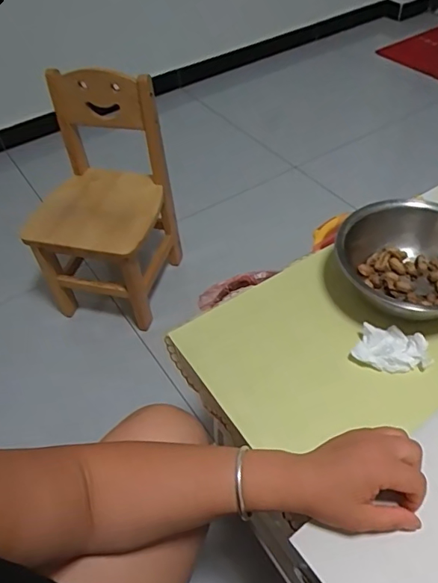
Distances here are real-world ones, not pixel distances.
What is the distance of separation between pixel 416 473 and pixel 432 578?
88 mm

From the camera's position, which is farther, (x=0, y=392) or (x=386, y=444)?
(x=0, y=392)

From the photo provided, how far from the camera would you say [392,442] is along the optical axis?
0.425 meters

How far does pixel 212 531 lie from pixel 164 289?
70.3 cm

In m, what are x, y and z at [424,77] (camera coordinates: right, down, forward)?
(0.906, -0.941, 2.107)

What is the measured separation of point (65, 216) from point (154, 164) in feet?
0.795

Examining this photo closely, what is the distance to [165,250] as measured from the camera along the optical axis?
51.21 inches

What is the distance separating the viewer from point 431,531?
16.54 inches

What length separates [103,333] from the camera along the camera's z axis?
125.6cm

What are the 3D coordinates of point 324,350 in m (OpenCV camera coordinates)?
(0.131, 0.073, 0.589)

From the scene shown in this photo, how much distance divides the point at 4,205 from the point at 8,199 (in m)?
0.022

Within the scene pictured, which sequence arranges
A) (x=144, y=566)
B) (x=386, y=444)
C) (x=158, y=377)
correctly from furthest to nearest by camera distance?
(x=158, y=377)
(x=144, y=566)
(x=386, y=444)

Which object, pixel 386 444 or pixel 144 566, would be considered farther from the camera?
pixel 144 566

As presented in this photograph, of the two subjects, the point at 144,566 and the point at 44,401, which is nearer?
the point at 144,566

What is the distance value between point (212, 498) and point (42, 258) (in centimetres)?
83.0

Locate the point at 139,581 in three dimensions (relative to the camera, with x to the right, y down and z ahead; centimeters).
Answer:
(-7.9, 28.9, 46.6)

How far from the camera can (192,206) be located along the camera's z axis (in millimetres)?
1484

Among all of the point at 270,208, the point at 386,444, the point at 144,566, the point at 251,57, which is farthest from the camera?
the point at 251,57

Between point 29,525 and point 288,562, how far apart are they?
432 mm

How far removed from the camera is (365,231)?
0.643 metres

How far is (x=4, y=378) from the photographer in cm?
130.0

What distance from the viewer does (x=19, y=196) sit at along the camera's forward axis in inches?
55.16

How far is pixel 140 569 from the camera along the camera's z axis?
46.6cm
